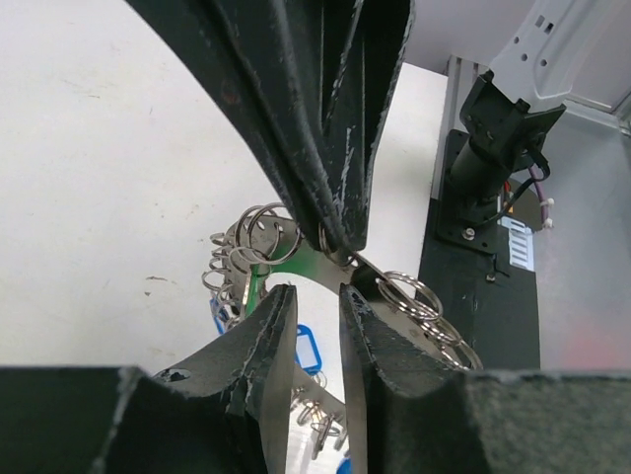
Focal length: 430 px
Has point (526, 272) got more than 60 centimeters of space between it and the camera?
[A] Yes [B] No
B
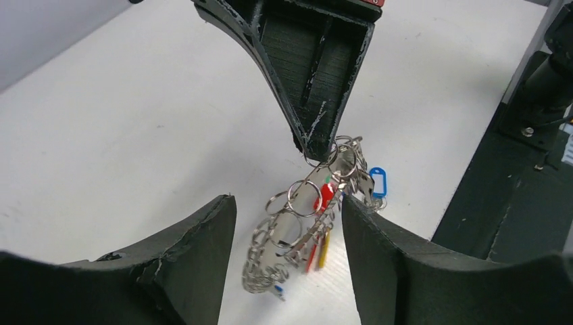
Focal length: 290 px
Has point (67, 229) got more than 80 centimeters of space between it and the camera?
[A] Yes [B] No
B
